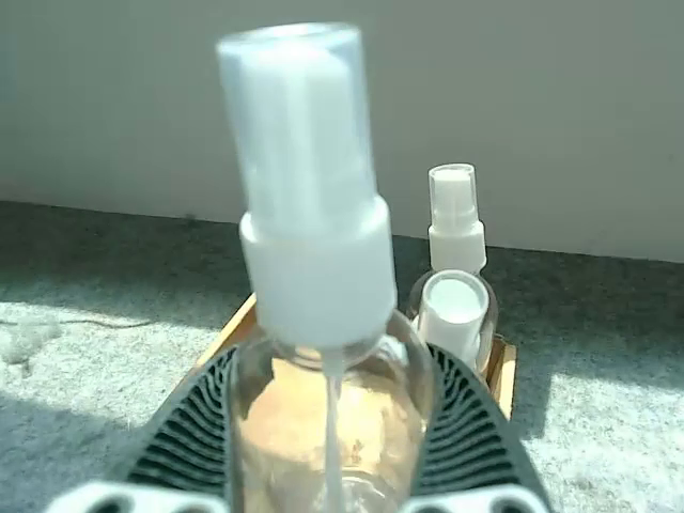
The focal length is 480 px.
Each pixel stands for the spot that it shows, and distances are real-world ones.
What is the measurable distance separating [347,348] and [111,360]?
269mm

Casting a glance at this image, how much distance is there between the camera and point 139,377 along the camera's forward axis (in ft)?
0.962

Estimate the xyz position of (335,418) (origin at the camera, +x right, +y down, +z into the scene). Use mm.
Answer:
(-4, 30, 91)

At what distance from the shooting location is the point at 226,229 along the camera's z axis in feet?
1.392

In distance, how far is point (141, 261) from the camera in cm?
38.9

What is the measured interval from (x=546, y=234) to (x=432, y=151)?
11.3 cm

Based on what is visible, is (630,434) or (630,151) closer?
(630,434)

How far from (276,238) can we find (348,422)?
0.039 m

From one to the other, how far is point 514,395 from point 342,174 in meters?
0.241

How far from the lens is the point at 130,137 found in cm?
40.4

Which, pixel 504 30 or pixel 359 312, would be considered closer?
pixel 359 312

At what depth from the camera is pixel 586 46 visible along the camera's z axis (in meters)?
0.297

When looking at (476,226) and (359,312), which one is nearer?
(359,312)

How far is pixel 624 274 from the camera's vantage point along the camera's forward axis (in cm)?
36.0

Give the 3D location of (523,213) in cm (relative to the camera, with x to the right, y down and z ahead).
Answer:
(13.0, -3.4, 37.2)

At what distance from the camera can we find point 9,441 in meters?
0.259

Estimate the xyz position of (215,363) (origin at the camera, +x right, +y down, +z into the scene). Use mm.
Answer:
(-30, 23, 103)

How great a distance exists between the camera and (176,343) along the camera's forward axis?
315mm

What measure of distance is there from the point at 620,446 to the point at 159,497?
25.1 centimetres

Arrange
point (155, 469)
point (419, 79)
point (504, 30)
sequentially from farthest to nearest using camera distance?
1. point (419, 79)
2. point (504, 30)
3. point (155, 469)

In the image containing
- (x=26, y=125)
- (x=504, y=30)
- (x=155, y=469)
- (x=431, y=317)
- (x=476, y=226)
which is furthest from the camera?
(x=26, y=125)

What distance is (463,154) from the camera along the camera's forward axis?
0.354 metres

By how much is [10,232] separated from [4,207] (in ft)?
0.177
